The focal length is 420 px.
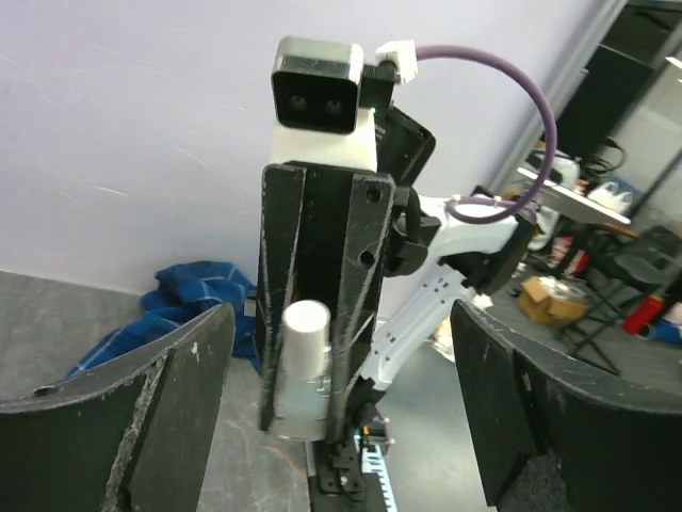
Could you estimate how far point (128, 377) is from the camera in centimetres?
8.3

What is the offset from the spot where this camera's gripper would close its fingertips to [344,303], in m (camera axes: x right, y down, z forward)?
(0.000, 0.003, 0.047)

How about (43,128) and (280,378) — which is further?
(43,128)

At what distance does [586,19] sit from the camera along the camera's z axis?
0.690m

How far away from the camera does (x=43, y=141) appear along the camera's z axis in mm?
627

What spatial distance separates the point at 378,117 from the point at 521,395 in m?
0.223

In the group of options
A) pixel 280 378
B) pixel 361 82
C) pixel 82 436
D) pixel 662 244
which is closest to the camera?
pixel 82 436

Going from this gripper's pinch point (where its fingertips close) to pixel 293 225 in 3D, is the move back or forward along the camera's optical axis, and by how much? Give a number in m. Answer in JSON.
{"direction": "forward", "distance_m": 0.059}

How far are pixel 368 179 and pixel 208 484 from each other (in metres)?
0.500

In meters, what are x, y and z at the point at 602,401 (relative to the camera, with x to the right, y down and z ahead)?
(0.040, 0.023, 0.065)

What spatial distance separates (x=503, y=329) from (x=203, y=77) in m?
0.643

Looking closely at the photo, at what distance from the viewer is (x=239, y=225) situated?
77.3 centimetres

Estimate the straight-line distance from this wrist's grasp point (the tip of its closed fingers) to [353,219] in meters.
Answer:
0.069

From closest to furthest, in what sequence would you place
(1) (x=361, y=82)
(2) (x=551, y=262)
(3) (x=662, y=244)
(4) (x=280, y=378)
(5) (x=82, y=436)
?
(5) (x=82, y=436), (4) (x=280, y=378), (1) (x=361, y=82), (3) (x=662, y=244), (2) (x=551, y=262)

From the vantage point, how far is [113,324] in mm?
676

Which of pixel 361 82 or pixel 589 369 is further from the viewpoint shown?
pixel 361 82

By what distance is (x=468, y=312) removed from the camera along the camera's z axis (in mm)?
131

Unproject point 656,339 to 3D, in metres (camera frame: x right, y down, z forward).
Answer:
(2.836, 0.755, 3.781)

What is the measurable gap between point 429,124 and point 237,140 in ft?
1.101

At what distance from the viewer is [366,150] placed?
226 millimetres

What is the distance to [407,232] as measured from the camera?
340mm

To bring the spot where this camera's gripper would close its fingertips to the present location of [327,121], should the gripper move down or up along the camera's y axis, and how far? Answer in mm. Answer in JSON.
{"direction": "up", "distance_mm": 89}

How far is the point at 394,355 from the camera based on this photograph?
0.583 metres

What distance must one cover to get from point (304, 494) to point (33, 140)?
65.5cm

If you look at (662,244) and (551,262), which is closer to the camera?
(662,244)

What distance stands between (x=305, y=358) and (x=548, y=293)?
326.9 centimetres

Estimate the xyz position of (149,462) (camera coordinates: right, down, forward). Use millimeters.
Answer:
(-41, 42, 85)
